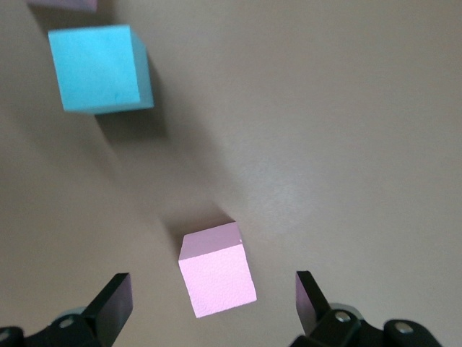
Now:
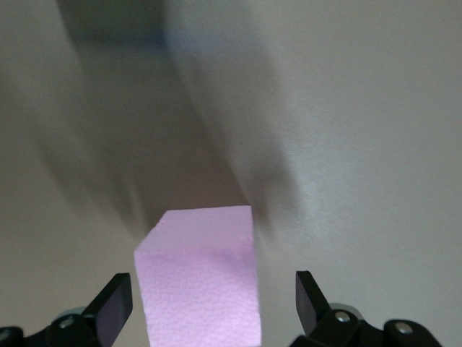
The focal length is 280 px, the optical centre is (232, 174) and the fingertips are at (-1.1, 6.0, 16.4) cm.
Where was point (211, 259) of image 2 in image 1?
[221, 257]
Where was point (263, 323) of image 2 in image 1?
[255, 286]
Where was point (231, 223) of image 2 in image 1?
[227, 235]
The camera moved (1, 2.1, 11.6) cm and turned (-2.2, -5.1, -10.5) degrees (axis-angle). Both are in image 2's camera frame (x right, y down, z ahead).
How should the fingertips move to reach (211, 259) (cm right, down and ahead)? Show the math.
Match in image 1: (221, 257)
Lens distortion: small
With the camera's turn undone = (221, 257) rotated by (2.2, 5.1, 10.5) degrees = (232, 244)
Disparity in x = 232 - 211 = 21 px
Pixels from centre = 232 - 232 = 0 px
Depth = (focal length × move right - pixels from centre × move ahead) / disparity = (280 × 1 - 0 × 11.6) / 21 = (280 - 0) / 21 = 280 / 21 = 13.3 cm
Right of the camera = (x - centre x) × depth / focal length = (211 - 232) × 13.3 / 280 = -1.0 cm
Down from the camera = (y - centre y) × depth / focal length = (259 - 174) × 13.3 / 280 = 4.0 cm
From the fingertips = (right, down, depth) - fingertips = (-1.0, 4.0, 13.3) - (-1.1, 6.0, 16.4) = (0.1, -2.0, -3.1) cm
Is that point where the fingertips would close? no
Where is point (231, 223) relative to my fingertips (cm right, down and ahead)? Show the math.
Match in image 1: (227, 235)
Lens distortion: small, but the shift is too small to rely on once the turn is undone
Depth ≈ 16.2 cm
Right of the camera = (x - centre x) × depth / focal length = (231 - 232) × 16.2 / 280 = -0.1 cm
Down from the camera = (y - centre y) × depth / focal length = (223 - 174) × 16.2 / 280 = 2.8 cm
From the fingertips = (right, down, depth) - fingertips = (-0.1, 2.8, 16.2) - (-1.1, 6.0, 16.4) = (1.0, -3.2, -0.2) cm
Is that point where the fingertips would close? no
